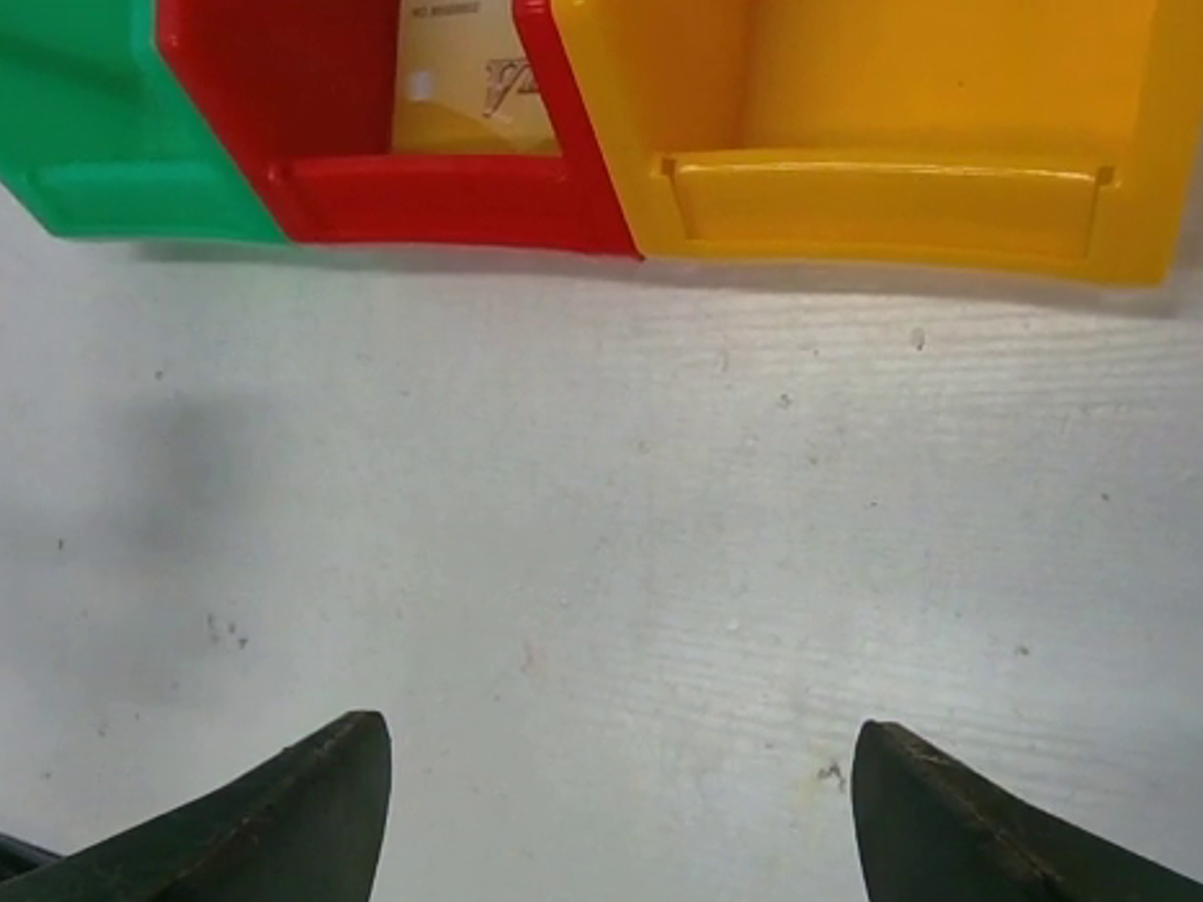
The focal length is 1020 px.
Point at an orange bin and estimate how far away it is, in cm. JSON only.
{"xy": [1000, 130], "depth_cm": 23.6}
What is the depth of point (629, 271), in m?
0.289
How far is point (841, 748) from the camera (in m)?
0.276
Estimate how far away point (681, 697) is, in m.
0.297
